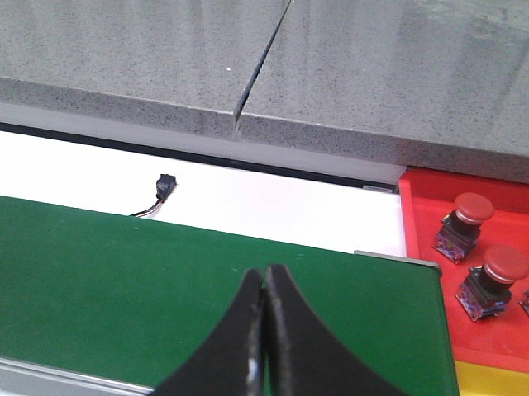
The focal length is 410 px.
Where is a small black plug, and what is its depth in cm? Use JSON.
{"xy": [166, 183], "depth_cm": 51.5}
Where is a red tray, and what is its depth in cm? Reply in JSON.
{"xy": [493, 341], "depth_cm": 38.8}
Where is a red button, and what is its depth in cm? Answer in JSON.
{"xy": [474, 206], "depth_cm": 41.6}
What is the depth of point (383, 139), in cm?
47.9
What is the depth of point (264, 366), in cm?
8.4
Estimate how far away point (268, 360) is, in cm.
9.7
